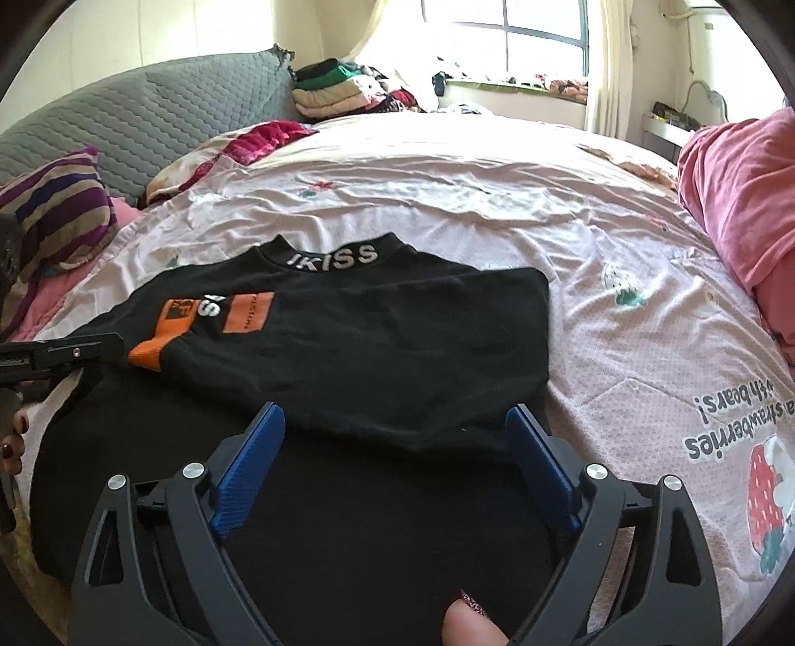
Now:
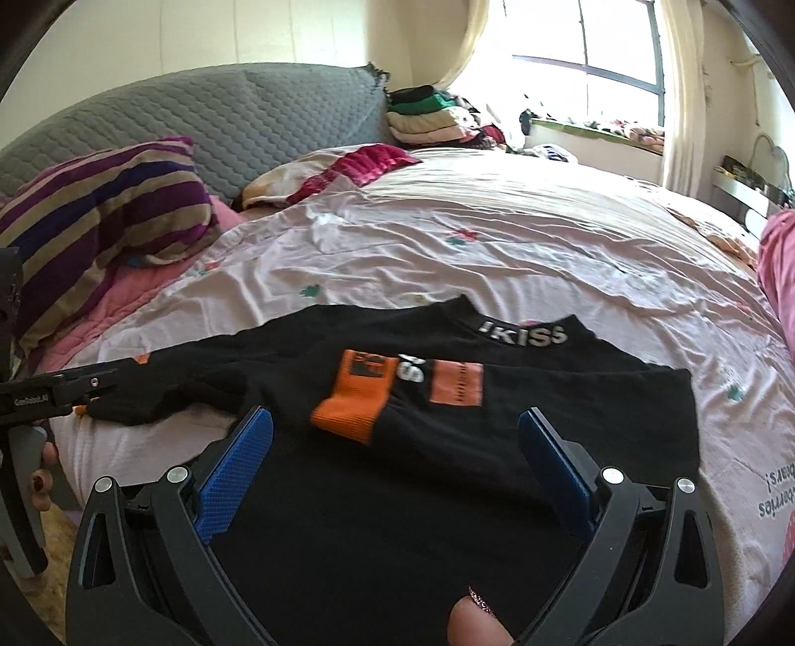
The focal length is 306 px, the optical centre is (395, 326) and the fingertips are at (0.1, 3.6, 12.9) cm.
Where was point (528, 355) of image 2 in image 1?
[329, 278]
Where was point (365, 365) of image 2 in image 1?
[178, 310]
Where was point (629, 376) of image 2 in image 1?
[441, 282]
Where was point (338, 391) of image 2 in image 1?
[156, 335]
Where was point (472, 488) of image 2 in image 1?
[224, 403]
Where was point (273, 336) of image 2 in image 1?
[130, 303]
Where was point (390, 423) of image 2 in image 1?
[174, 351]
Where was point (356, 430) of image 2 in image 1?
[152, 361]
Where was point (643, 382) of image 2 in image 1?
[460, 286]
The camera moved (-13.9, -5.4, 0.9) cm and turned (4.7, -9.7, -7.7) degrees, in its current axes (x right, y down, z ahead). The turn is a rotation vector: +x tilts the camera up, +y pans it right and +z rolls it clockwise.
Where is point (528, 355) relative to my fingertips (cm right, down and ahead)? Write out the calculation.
In image 1: (329, 278)
Lens distortion: too large to triangulate
Depth ≈ 27.8 cm
Right of the camera ≈ 13.1 cm
Down from the camera ≈ 2.8 cm
From the fingertips = (right, down, depth) − fingertips = (13.1, 2.8, 27.8) − (0.1, 3.6, 12.9) = (13.0, -0.8, 14.9) cm
Between the fingers? no
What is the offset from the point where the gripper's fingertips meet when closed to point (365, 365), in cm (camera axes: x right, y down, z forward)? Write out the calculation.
In image 1: (178, 310)
Lens distortion: too large to triangulate
Depth ≈ 26.7 cm
Right of the camera = (x − centre x) × depth / focal length = (365 − 395) × 26.7 / 306 = -2.6 cm
Down from the camera = (y − centre y) × depth / focal length = (365 − 326) × 26.7 / 306 = 3.4 cm
From the fingertips = (right, down, depth) − fingertips = (-2.6, 3.4, 26.7) − (0.1, 3.6, 12.9) = (-2.7, -0.2, 13.8) cm
Between the fingers? no
